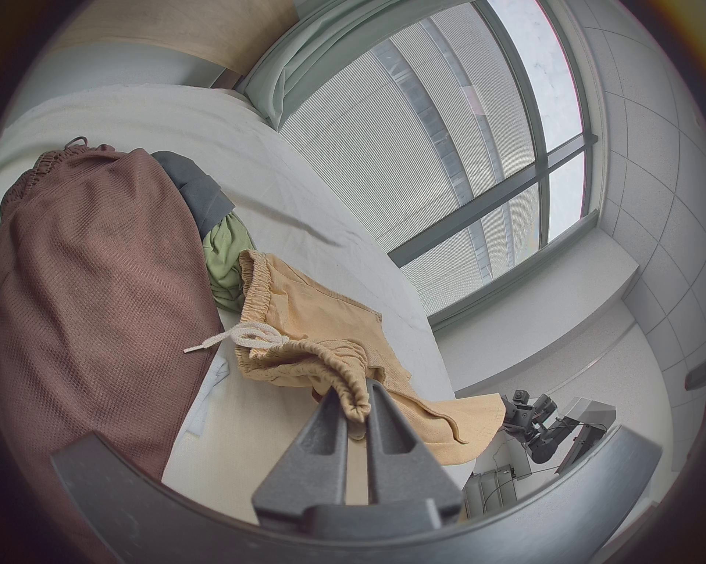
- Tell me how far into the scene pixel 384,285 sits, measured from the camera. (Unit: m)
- approx. 0.885 metres
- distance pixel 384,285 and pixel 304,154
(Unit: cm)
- approx. 86.7 centimetres
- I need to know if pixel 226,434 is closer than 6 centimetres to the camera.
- nope
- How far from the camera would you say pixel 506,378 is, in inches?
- approx. 65.6 inches
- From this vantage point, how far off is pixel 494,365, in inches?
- approx. 61.0 inches
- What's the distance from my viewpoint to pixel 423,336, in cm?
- approx. 102.2 centimetres
